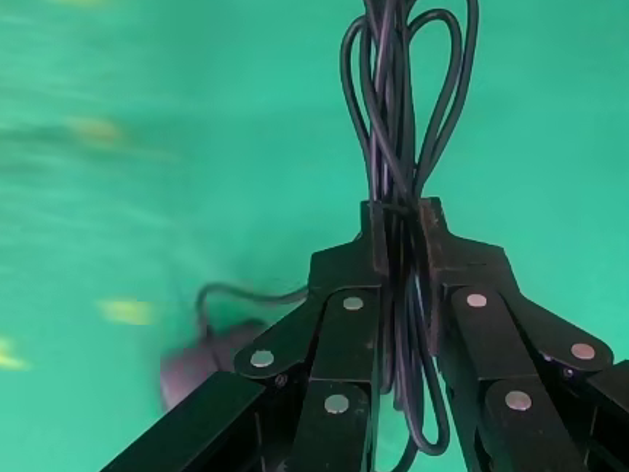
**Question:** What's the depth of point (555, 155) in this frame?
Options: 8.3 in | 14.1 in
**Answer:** 14.1 in

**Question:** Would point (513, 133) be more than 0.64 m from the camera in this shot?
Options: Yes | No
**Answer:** No

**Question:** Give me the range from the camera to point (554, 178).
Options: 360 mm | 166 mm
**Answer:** 360 mm

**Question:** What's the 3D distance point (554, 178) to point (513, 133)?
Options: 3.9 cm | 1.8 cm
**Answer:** 3.9 cm

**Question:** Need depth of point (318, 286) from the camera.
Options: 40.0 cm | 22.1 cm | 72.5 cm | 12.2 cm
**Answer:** 12.2 cm

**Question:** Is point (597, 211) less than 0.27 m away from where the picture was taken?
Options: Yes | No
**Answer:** No

